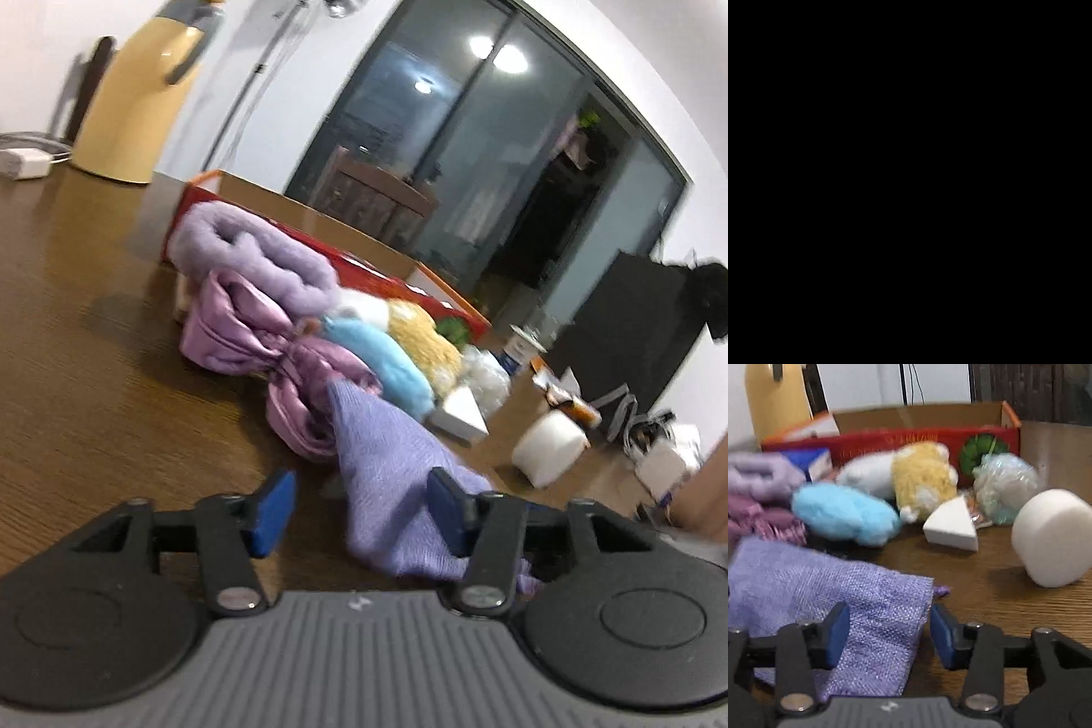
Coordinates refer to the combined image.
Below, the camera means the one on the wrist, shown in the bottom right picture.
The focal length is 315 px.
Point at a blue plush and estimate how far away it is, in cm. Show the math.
Pixel: (843, 514)
Endpoints: (790, 501), (900, 528)
Apparent span = sqrt((900 - 790)**2 + (528 - 501)**2) = 113 px
Actual span ~ 8.7 cm
Distance = focal length * actual span / apparent span = 315 * 8.7 / 113 = 24.3 cm
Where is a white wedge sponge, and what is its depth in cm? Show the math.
Pixel: (953, 524)
Endpoints: (925, 536), (972, 521)
Apparent span = sqrt((972 - 925)**2 + (536 - 521)**2) = 49 px
Actual span ~ 3.9 cm
Distance = focal length * actual span / apparent span = 315 * 3.9 / 49 = 25.1 cm
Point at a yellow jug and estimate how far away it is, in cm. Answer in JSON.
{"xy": [774, 379], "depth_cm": 55.9}
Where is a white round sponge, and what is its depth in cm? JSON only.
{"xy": [1058, 537], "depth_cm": 16.5}
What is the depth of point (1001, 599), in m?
0.186
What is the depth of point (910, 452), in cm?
29.3
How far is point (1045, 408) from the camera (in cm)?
113.2
